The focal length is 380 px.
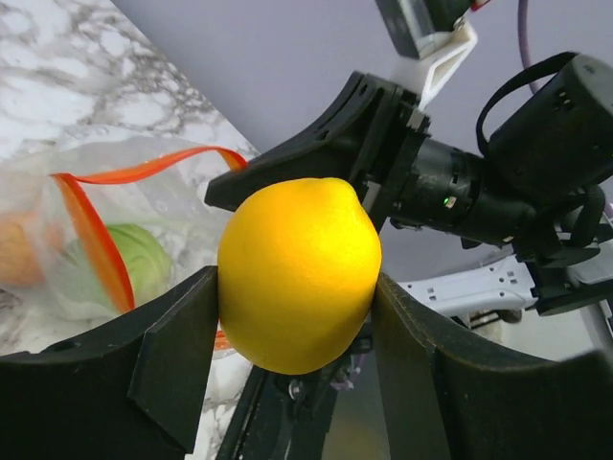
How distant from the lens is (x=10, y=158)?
15.30 inches

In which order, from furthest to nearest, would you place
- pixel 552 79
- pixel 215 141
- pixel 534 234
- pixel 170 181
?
pixel 215 141 > pixel 170 181 > pixel 534 234 > pixel 552 79

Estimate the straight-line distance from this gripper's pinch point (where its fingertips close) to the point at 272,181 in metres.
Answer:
0.090

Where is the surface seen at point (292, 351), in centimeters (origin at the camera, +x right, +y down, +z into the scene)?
(-0.6, 3.9, 12.6)

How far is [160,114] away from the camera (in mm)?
569

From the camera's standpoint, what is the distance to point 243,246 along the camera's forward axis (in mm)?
125

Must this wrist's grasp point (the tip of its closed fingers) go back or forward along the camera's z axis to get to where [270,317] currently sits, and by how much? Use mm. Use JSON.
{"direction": "back", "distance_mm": 28}

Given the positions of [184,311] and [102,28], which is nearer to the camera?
[184,311]

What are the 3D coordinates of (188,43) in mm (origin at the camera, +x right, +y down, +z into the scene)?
(-208, -328, 639)

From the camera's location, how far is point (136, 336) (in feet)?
0.264

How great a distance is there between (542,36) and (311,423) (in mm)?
627

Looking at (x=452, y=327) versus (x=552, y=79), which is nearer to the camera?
(x=452, y=327)

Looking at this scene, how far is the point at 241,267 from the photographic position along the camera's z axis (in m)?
0.124

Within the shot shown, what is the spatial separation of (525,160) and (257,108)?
0.563 m

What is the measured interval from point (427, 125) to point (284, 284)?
12.6cm

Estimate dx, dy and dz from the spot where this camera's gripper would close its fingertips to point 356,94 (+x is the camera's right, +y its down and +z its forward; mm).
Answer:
(33, -98, 62)

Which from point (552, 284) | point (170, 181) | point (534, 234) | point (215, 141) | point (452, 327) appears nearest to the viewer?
point (452, 327)

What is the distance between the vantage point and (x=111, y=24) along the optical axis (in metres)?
0.576

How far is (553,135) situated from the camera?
19.0 centimetres

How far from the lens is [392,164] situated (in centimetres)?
21.1

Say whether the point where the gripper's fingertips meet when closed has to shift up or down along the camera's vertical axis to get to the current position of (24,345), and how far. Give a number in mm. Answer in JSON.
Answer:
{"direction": "down", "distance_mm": 80}

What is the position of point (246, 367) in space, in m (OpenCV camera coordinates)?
(-0.081, 0.173, 0.486)

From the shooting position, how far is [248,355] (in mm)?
135

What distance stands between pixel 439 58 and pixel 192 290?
6.73 inches

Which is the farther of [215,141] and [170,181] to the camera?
[215,141]

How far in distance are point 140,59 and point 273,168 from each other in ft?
1.661
